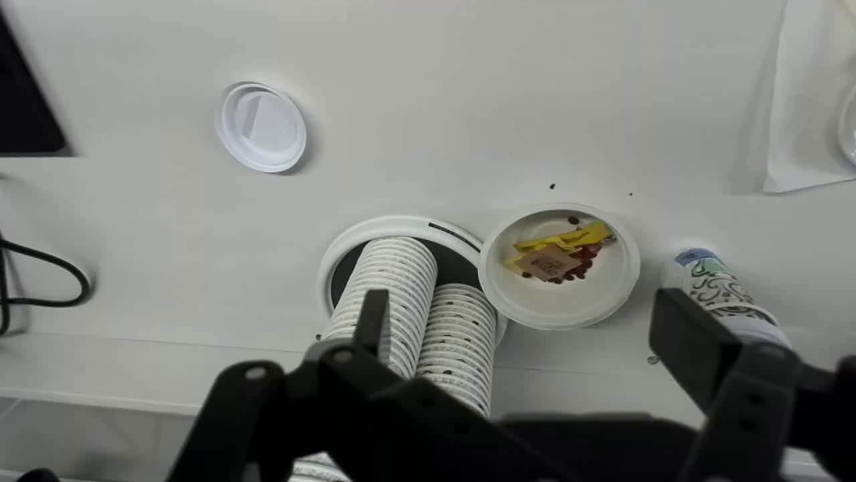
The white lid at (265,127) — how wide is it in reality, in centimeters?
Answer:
9 centimeters
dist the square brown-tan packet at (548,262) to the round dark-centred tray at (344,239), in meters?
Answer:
0.22 meters
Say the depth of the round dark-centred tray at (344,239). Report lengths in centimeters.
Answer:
54 centimeters
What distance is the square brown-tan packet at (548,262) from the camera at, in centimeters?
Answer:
51 centimeters
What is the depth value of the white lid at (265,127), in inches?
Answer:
20 inches
